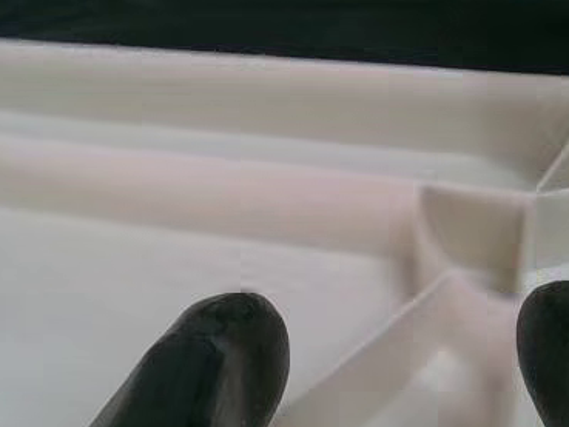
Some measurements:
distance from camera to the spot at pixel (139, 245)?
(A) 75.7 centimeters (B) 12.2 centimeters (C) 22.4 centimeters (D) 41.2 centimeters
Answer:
C
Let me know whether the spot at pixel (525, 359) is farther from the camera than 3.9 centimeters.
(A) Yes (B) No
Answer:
A
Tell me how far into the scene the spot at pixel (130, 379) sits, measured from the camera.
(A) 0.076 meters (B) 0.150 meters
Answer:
A
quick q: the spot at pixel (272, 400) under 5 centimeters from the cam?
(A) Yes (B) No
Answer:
B
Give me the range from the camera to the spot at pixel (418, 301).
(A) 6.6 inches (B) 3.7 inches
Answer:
A
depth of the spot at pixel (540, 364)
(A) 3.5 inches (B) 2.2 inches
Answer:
A
